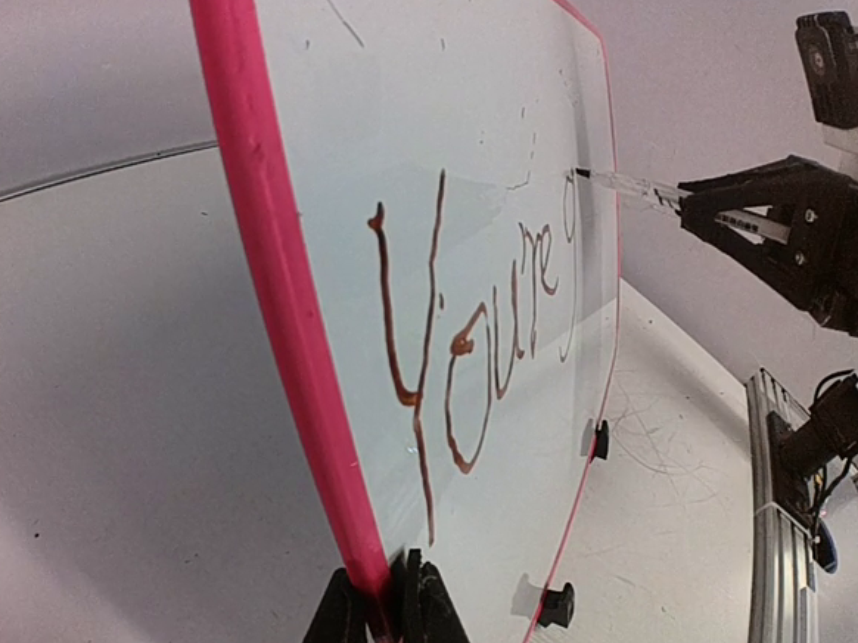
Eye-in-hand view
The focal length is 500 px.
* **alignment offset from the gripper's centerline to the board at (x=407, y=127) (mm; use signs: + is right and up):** [3, 83]
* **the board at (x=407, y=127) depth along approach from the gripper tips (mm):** 24
